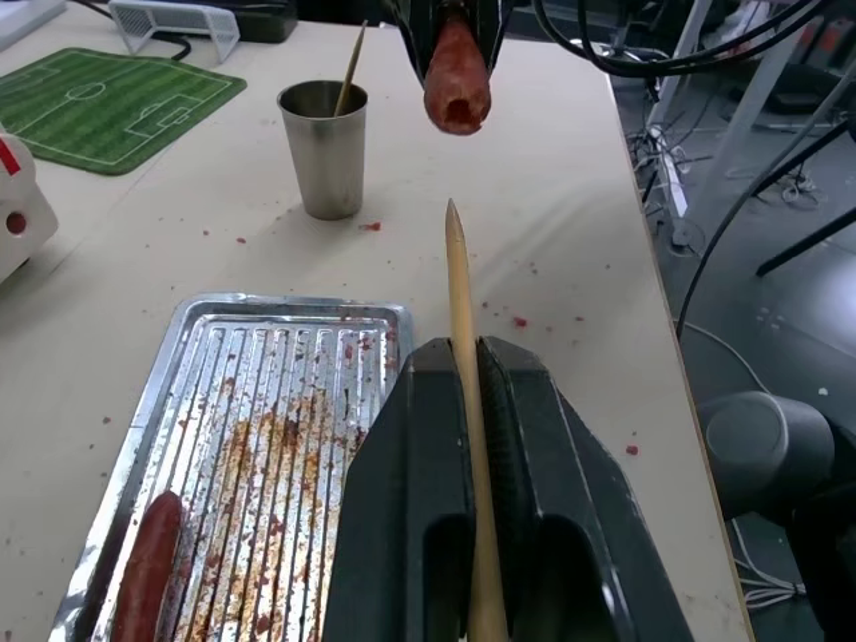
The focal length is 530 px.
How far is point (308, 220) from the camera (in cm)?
38.7
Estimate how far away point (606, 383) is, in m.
0.29
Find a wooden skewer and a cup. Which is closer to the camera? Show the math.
Wooden skewer: pixel (458, 286), depth ~ 11.1 cm
Cup: pixel (323, 149), depth ~ 34.3 cm
Compare the depths: 11.1 < 34.3
Answer: wooden skewer
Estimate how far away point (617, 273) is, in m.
0.36
